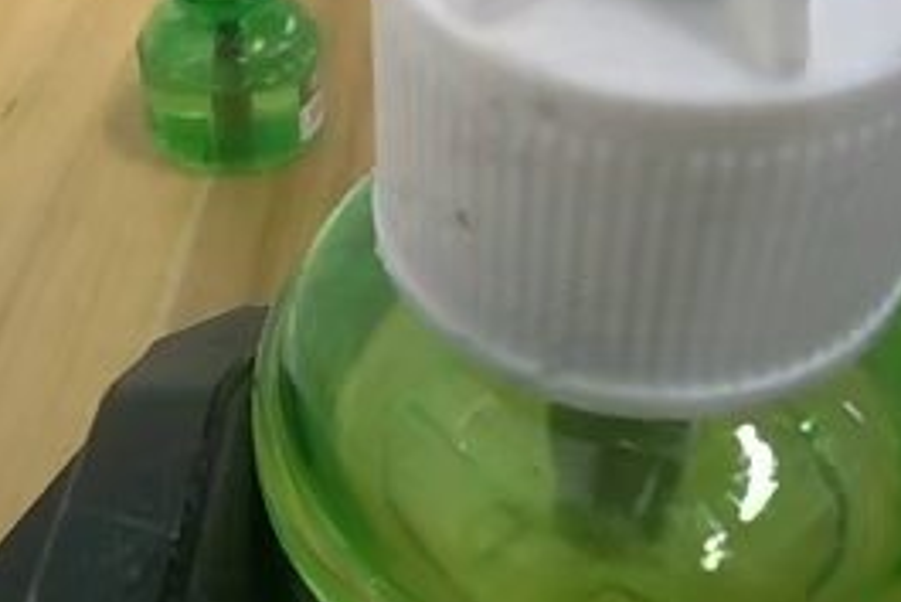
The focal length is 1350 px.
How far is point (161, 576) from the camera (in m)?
0.063
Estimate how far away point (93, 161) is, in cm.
32.7
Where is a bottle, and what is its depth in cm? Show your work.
Position in the image: (226, 42)
Endpoints: (155, 12), (298, 5)
Apparent size = sqrt((298 - 155)^2 + (12 - 5)^2) = 143 px
Physical size ≈ 3.4 cm
Distance = focal length * physical size / apparent size = 1350 * 3.4 / 143 = 32.1 cm
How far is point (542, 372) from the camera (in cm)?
6.3
